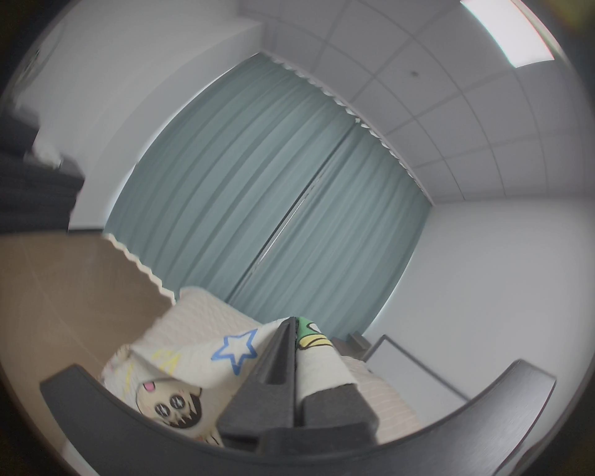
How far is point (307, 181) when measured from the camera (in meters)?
1.535

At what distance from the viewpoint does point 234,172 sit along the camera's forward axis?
1.361 metres

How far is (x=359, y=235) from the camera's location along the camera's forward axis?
5.633 ft

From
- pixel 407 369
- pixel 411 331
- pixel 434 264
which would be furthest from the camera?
pixel 434 264

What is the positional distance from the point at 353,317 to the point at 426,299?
896 mm

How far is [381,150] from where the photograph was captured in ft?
5.827

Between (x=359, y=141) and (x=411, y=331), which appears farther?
(x=359, y=141)

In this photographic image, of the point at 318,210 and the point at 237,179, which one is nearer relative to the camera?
the point at 237,179

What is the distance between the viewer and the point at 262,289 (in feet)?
4.860

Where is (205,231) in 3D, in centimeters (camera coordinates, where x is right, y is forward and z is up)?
(-82.5, 132.8, 5.1)

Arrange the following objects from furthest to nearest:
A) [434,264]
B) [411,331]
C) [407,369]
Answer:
[434,264]
[411,331]
[407,369]

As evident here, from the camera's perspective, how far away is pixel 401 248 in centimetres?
191.2

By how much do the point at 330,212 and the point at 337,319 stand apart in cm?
123.2

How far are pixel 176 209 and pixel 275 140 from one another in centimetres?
115.4

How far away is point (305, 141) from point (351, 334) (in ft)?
7.830

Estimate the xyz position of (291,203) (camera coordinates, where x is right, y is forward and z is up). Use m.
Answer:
(-0.055, 1.504, 0.327)

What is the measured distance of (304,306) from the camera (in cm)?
160.1

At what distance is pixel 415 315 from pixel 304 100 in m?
2.750

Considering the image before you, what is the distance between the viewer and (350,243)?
5.540 feet

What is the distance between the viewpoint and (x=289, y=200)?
149.9 cm

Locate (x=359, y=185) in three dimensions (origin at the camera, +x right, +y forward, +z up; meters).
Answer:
(0.711, 1.692, 0.584)

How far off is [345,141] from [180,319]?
2.160 m

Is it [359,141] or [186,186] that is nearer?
[186,186]
